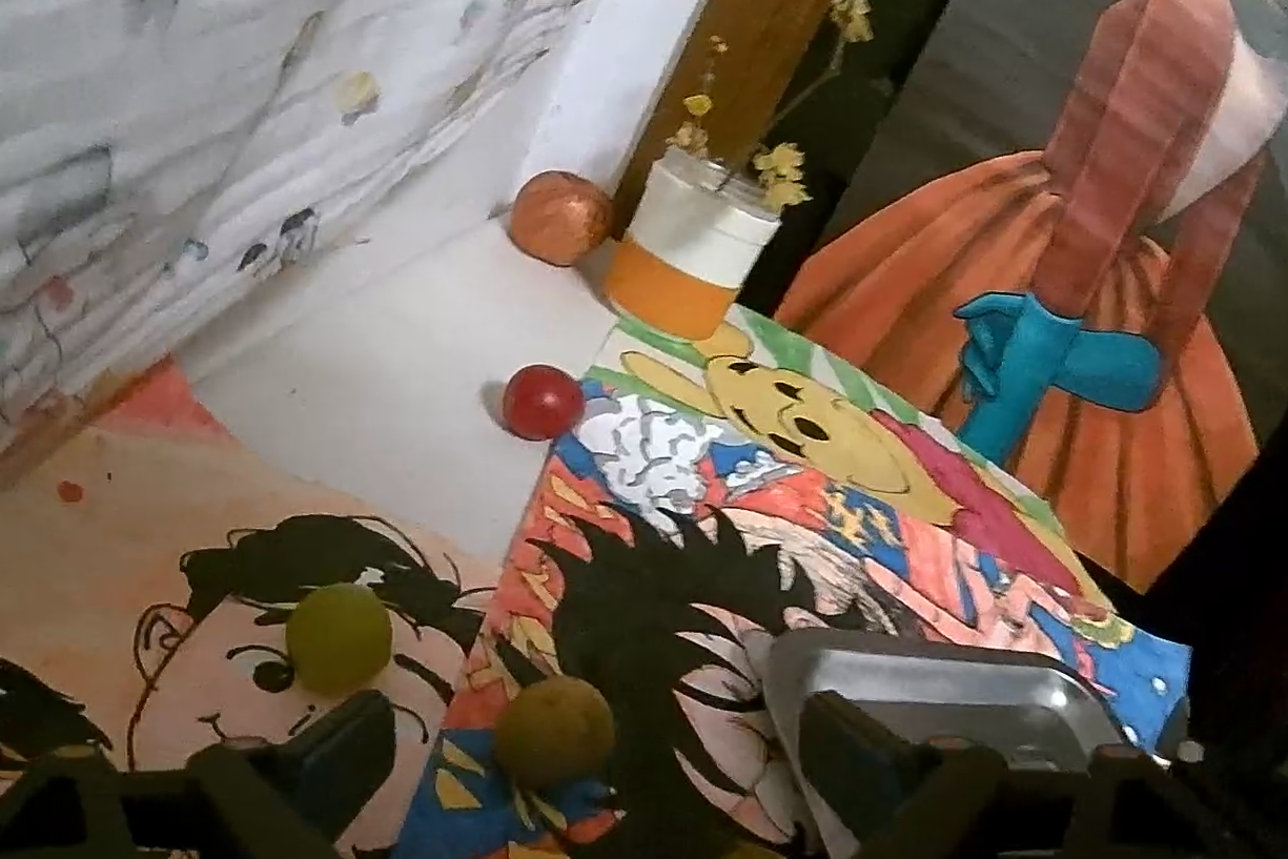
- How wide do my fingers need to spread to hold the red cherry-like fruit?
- about 0.033 m
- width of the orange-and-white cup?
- about 0.076 m
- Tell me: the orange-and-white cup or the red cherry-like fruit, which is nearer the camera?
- the red cherry-like fruit
